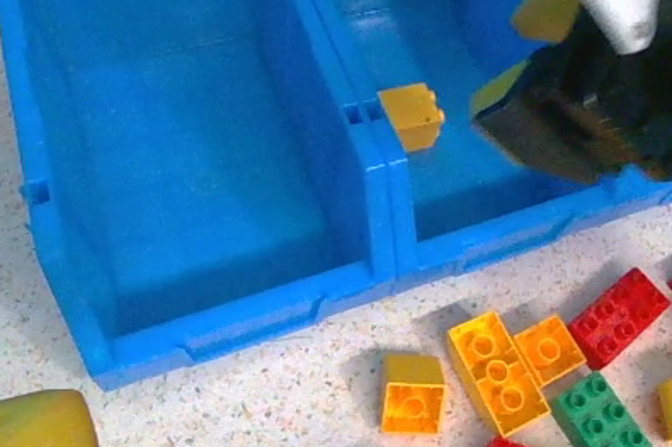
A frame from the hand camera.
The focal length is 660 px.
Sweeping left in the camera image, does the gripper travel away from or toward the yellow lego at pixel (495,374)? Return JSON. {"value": "away from"}
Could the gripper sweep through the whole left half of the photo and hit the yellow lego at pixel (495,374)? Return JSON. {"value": "no"}
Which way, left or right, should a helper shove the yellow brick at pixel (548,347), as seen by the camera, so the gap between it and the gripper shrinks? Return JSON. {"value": "left"}
